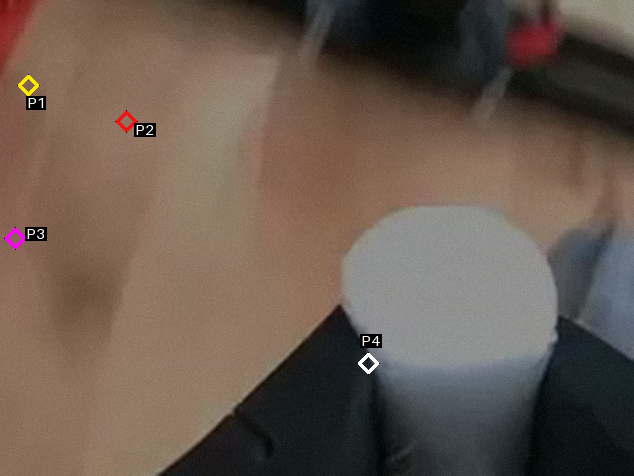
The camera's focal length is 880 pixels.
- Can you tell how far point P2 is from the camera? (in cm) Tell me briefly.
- Estimated at 40.8 cm.
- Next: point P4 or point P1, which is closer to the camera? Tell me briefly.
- Looks like point P4.
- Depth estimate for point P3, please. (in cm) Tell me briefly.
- Estimated at 35.7 cm.
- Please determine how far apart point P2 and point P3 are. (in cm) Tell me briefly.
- About 8.1 cm apart.
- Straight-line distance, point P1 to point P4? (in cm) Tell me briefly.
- Close to 34.9 cm.
